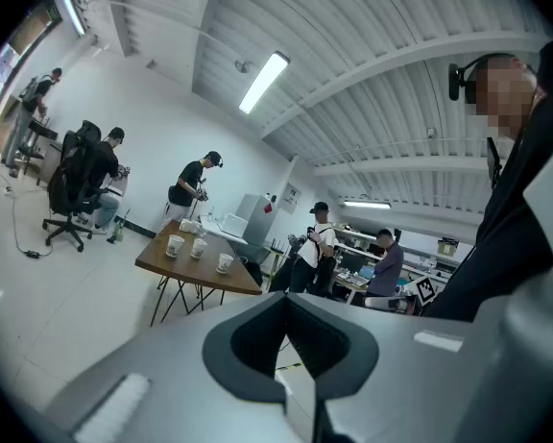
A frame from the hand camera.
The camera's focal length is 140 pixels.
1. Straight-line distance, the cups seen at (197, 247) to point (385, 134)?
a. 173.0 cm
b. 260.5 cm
b. 260.5 cm
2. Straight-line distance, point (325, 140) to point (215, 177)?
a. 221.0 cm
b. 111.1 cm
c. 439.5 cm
a. 221.0 cm
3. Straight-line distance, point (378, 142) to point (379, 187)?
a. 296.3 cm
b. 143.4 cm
b. 143.4 cm
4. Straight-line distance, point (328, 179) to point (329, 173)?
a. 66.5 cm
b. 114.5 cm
a. 66.5 cm
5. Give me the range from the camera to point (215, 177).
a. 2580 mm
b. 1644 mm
a. 2580 mm
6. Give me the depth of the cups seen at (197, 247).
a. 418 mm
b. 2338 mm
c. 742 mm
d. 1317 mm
c. 742 mm
